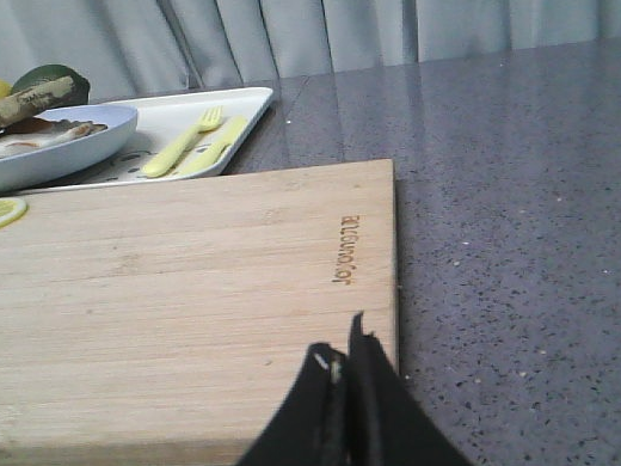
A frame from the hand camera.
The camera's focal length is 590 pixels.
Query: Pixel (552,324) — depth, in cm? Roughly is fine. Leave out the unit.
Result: 24
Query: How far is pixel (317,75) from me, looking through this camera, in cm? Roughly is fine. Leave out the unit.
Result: 75
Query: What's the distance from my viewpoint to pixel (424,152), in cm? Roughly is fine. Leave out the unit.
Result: 45
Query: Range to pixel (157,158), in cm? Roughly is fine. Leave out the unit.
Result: 49
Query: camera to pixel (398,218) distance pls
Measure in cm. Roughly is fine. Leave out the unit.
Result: 36
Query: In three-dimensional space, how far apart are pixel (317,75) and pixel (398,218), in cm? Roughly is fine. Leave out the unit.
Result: 44
